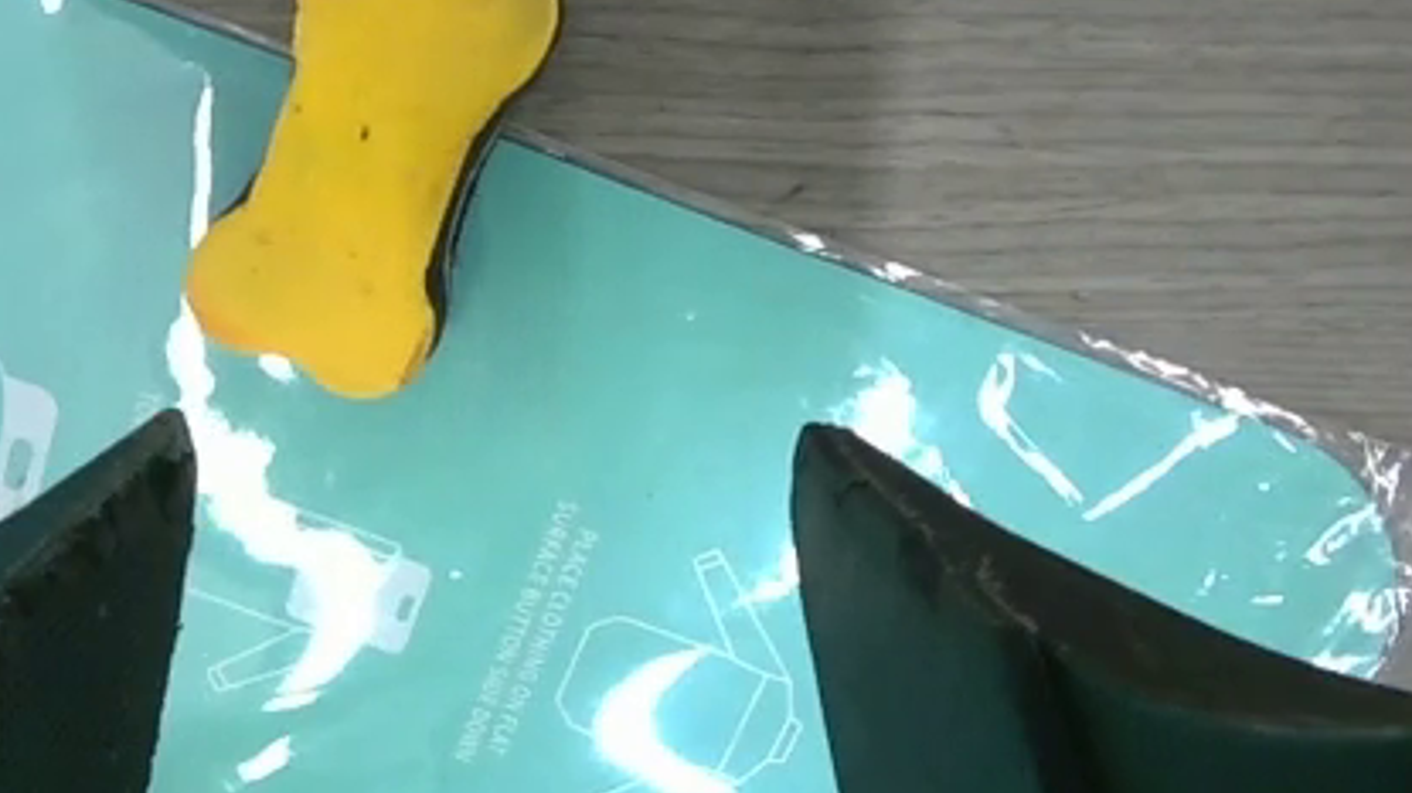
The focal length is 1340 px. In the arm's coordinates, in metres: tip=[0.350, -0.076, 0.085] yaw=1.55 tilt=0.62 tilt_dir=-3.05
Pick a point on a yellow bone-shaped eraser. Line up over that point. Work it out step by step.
Yellow bone-shaped eraser: at (423, 22)
Going straight down, the gripper lands at: (545, 280)
Gap right in the image: about -0.016 m
Gap up in the image: about 0.043 m
Image right, in the arm's axes = (cos(yaw), sin(yaw)) = (cos(1.55), sin(1.55)) = (0.021, 1.000)
Image up, in the arm's axes = (-sin(yaw), cos(yaw)) = (-1.000, 0.021)
Move = gap right * image right + gap up * image up = -0.016 * (0.021, 1.000) + 0.043 * (-1.000, 0.021) = (-0.043, -0.015) m
New position = tip + move = (0.350, -0.076) + (-0.043, -0.015) = (0.307, -0.091) m
Length of the move = sqrt((-0.043)^2 + (-0.015)^2) = 0.046 m
Lined up to begin with (within 0.02 m)? 0.046 >= 0.02, so no
